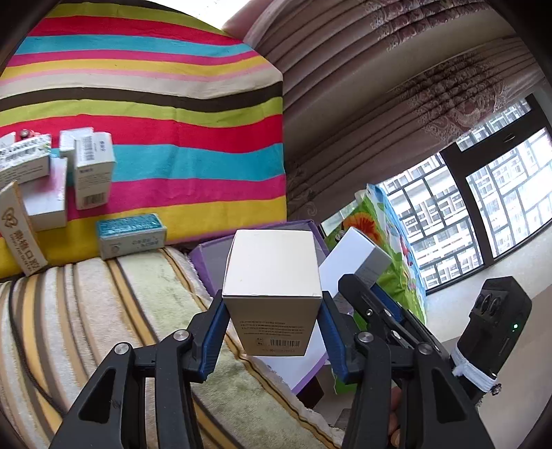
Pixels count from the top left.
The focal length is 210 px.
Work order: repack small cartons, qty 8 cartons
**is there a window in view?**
Yes, there's a dark-framed window on the right.

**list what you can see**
A black gripper with a white box, several small cartons, striped fabric, a purple-edged bin, curtains and a window.

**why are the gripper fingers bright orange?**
They're not, they're black.

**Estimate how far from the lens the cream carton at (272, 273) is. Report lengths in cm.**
About 10.9 centimeters.

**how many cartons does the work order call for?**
8 cartons

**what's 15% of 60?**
It's 9

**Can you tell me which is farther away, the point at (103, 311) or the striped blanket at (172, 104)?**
The striped blanket is further away.

